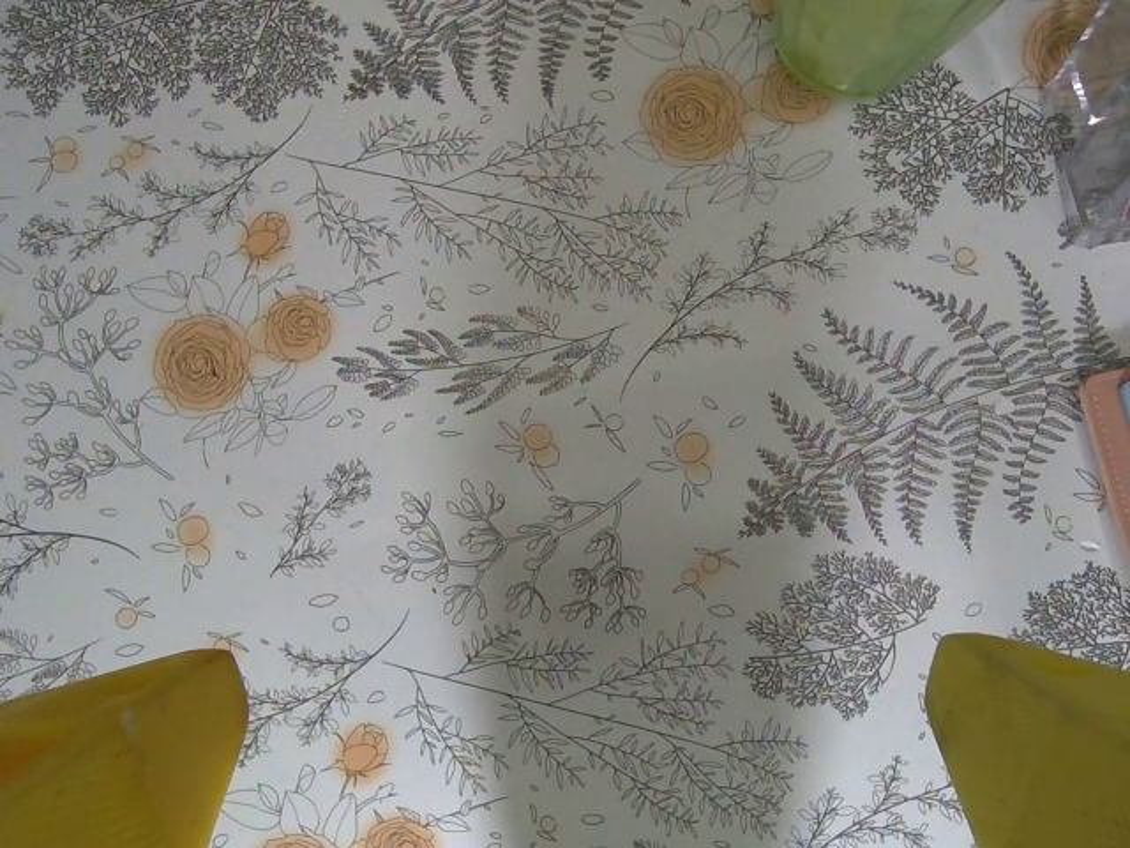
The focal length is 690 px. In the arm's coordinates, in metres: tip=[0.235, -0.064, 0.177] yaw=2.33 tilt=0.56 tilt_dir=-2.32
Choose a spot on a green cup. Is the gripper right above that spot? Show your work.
Green cup: pixel (853, 48)
Where the gripper would land: (598, 566)
Gap right in the image: about 0.089 m
Gap up in the image: about 0.172 m
Image right, in the arm's axes = (cos(yaw), sin(yaw)) = (cos(2.33), sin(2.33)) = (-0.688, 0.725)
Image up, in the arm's axes = (-sin(yaw), cos(yaw)) = (-0.725, -0.688)
Move = gap right * image right + gap up * image up = 0.089 * (-0.688, 0.725) + 0.172 * (-0.725, -0.688) = (-0.186, -0.054) m
Goal = tip + move = (0.235, -0.064) + (-0.186, -0.054) = (0.049, -0.118) m
Distance to move = sqrt((-0.186)^2 + (-0.054)^2) = 0.194 m
Lined up (within 0.02 m)? 0.194 >= 0.02, so no
